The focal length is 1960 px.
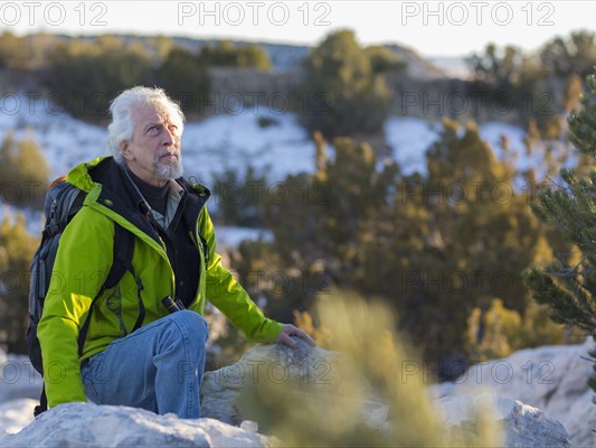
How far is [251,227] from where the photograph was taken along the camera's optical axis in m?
34.4

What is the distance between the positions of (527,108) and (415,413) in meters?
47.9

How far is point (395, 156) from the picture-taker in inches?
1803

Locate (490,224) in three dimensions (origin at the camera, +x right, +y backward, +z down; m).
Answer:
(1.92, -19.57, 0.01)

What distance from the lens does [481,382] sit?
11.8m

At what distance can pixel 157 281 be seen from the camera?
259 inches

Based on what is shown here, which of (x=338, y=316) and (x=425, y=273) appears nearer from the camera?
(x=338, y=316)

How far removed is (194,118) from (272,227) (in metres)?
28.7

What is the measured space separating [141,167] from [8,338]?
1202 centimetres

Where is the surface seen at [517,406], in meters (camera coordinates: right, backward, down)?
(0.69, -6.14, 0.57)

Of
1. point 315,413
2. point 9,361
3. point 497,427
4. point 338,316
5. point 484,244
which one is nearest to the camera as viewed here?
point 338,316

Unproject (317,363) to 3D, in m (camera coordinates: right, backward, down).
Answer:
(0.07, -6.80, 0.48)

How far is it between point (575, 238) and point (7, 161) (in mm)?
30340

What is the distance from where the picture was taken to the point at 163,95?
7.11 meters

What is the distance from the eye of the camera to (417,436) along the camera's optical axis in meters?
3.23

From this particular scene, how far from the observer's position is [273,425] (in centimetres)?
352

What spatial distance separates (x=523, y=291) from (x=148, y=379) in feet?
40.8

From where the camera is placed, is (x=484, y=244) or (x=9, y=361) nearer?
(x=9, y=361)

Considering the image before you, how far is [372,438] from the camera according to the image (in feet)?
11.2

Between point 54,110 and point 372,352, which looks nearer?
point 372,352

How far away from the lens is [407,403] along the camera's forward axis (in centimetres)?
308

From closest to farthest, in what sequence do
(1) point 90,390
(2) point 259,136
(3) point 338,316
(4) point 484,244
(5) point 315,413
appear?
(3) point 338,316
(5) point 315,413
(1) point 90,390
(4) point 484,244
(2) point 259,136

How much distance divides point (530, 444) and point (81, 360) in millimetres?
1498
